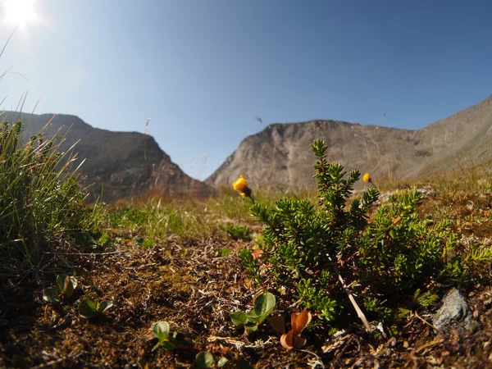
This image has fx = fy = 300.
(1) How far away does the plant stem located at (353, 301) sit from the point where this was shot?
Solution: 19.7 centimeters.
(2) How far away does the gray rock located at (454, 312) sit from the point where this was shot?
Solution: 18.7 centimeters.
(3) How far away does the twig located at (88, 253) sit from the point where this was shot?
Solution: 26.8 centimeters.
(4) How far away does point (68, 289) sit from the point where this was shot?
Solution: 20.8 centimeters.
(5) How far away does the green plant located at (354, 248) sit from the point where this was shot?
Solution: 21.8 centimeters.
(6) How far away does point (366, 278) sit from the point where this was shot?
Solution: 21.1 centimeters.
